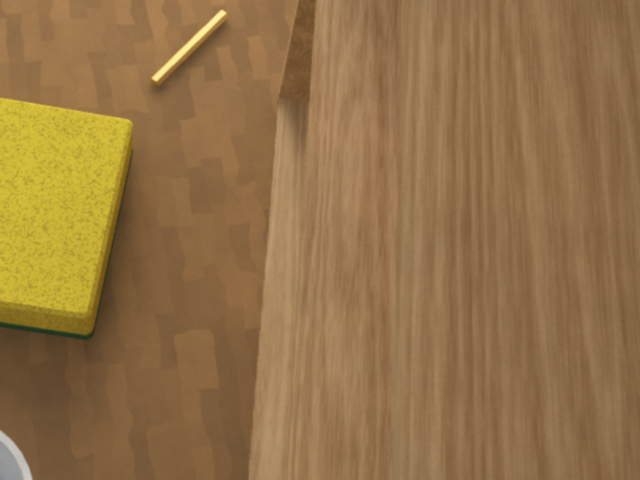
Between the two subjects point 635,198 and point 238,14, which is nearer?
point 635,198

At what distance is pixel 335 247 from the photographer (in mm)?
386

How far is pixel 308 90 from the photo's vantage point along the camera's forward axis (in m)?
0.611

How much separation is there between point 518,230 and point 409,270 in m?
0.023

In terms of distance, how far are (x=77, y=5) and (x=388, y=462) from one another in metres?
0.387

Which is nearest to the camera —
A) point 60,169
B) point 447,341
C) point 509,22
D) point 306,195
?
point 447,341

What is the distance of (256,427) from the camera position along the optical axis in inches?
20.91

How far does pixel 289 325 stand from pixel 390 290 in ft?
0.598

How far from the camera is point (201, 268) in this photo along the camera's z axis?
0.572 metres

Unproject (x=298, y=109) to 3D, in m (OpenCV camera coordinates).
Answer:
(-0.012, -0.074, 0.617)

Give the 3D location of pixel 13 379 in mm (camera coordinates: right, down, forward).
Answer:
(-150, 68, 531)

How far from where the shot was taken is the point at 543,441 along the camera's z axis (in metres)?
0.181

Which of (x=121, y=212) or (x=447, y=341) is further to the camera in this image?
(x=121, y=212)

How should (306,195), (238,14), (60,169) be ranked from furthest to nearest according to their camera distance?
(238,14)
(60,169)
(306,195)

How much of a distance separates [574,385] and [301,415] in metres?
0.181

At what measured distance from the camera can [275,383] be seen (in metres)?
0.543

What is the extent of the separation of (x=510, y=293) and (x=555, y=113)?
0.041 metres

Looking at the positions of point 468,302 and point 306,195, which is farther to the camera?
point 306,195

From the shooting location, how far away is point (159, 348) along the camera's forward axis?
1.800ft

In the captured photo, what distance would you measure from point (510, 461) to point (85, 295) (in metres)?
0.373

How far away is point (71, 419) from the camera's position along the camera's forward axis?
526 mm

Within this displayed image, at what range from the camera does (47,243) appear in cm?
53.1

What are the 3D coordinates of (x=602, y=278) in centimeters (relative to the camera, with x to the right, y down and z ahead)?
(5.1, 0.7, 19.6)
